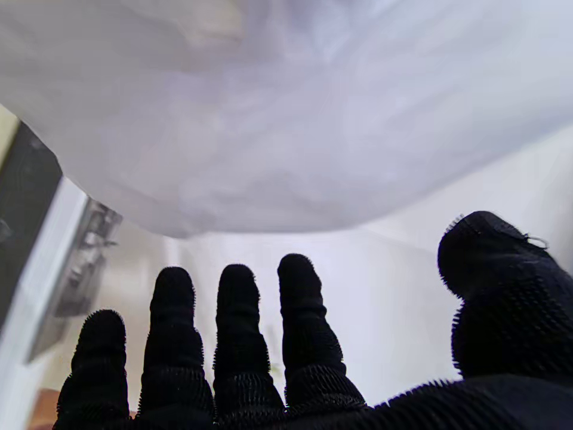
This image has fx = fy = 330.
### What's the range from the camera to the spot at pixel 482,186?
0.413 m

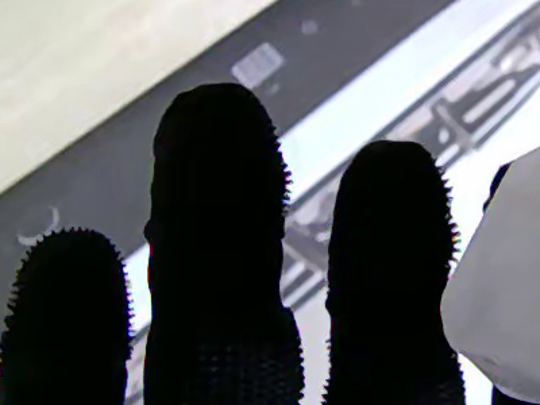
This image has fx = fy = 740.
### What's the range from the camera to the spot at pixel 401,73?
0.420 m

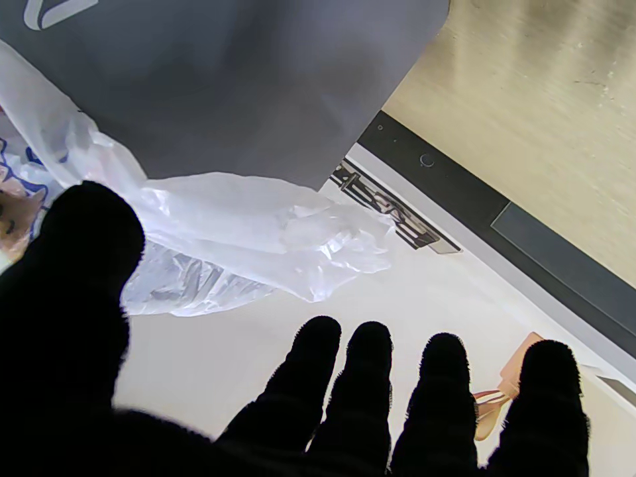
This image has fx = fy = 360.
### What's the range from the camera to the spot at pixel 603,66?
0.209 m

